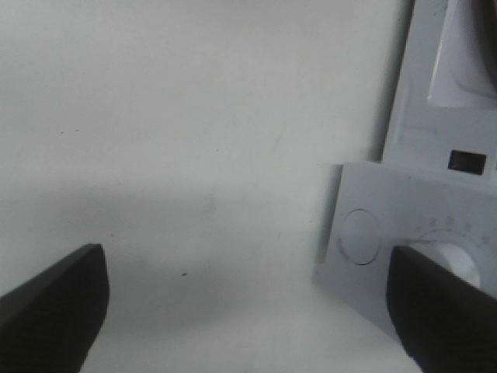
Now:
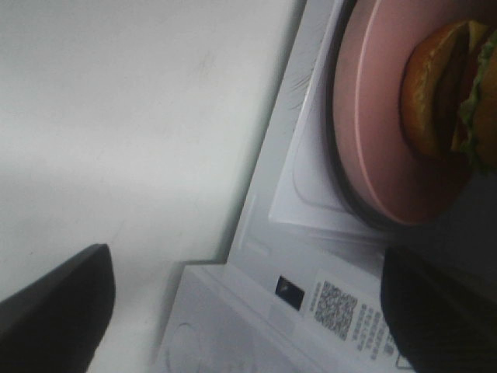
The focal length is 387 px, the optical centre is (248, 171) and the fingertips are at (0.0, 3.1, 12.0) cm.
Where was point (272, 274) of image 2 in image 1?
[440, 153]
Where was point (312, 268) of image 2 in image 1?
[493, 130]
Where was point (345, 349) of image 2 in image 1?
out of view
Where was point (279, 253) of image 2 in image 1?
[447, 131]
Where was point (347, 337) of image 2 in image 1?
out of view
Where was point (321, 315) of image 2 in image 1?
out of view
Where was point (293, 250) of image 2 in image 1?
[466, 122]
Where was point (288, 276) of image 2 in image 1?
[463, 147]
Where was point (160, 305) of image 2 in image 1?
[321, 205]
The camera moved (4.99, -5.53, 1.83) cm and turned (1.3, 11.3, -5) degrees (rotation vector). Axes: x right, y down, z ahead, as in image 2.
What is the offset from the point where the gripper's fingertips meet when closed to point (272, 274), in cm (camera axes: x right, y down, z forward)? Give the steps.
In image 1: (440, 153)
Lens distortion: small
Corrected for the turn = (440, 153) rotated by (-1.3, -11.3, 5) degrees = (353, 175)
Parallax in y = 175 - 274 = -99 px
Pixels from centre = 175 - 171 = 4 px
Depth = (focal length × move down - pixels from centre × move ahead) / parallax = (387 × (-5.53) - 4 × 1.83) / (-99) = (-2140.11 - 7.32) / (-99) = -2147.43 / (-99) = 21.7 cm
Right of the camera = (x - centre x) × depth / focal length = (272 - 248) × 21.7 / 387 = 1.3 cm
Down from the camera = (y - centre y) × depth / focal length = (274 - 171) × 21.7 / 387 = 5.8 cm
Offset = (right, down, depth) - fingertips = (1.3, 5.8, 21.7) - (0.0, 3.1, 12.0) = (1.3, 2.7, 9.7) cm
Between the fingers? no
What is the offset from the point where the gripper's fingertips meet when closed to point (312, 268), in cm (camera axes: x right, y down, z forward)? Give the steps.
In image 1: (493, 130)
Lens distortion: small
Corrected for the turn = (493, 130) rotated by (-1.3, -11.3, 5) degrees = (399, 159)
Parallax in y = 159 - 268 = -109 px
Pixels from centre = 159 - 171 = -12 px
Depth = (focal length × move down - pixels from centre × move ahead) / parallax = (387 × (-5.53) - (-12) × 1.83) / (-109) = (-2140.11 - (-21.96)) / (-109) = -2118.15 / (-109) = 19.4 cm
Right of the camera = (x - centre x) × depth / focal length = (312 - 248) × 19.4 / 387 = 3.2 cm
Down from the camera = (y - centre y) × depth / focal length = (268 - 171) × 19.4 / 387 = 4.9 cm
Offset = (right, down, depth) - fingertips = (3.2, 4.9, 19.4) - (0.0, 3.1, 12.0) = (3.2, 1.8, 7.4) cm
Between the fingers? no
